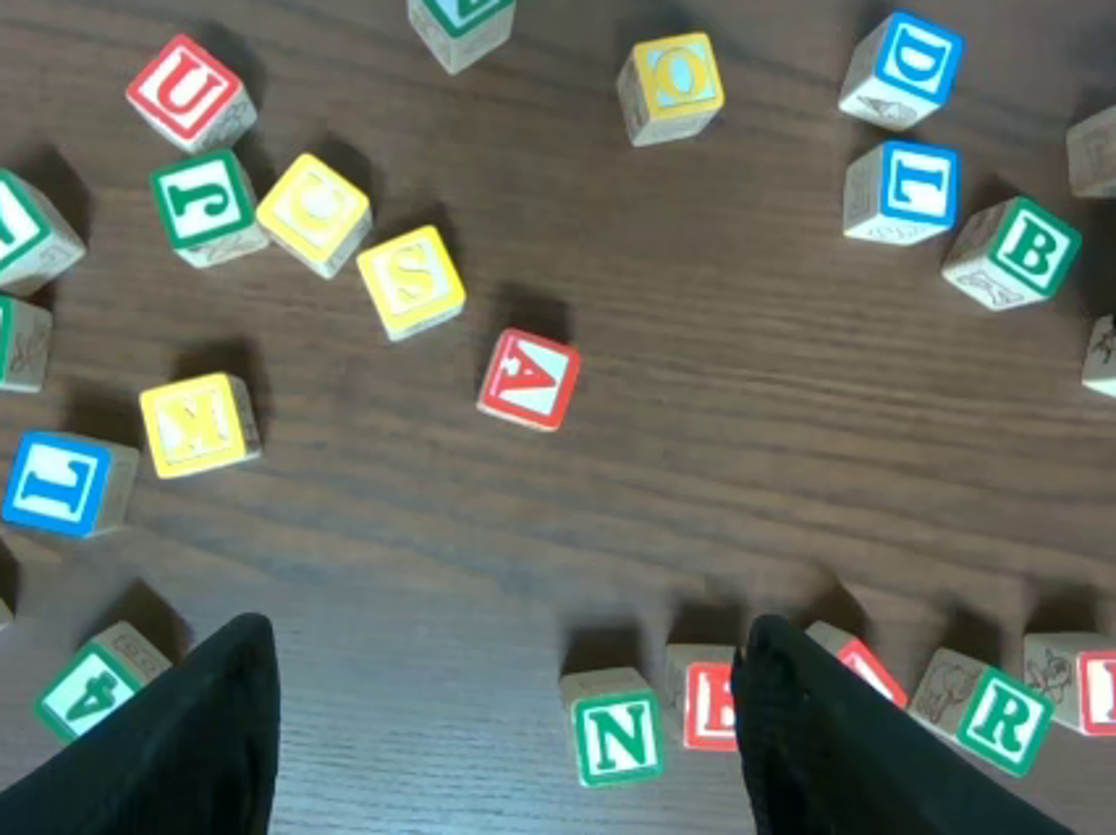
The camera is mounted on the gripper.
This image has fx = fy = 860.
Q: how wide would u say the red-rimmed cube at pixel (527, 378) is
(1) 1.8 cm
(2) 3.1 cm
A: 2
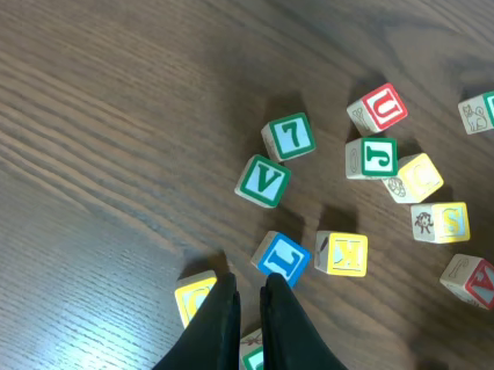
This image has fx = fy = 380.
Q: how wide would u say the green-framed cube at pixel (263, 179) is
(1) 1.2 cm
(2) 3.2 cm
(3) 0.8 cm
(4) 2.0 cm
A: 2
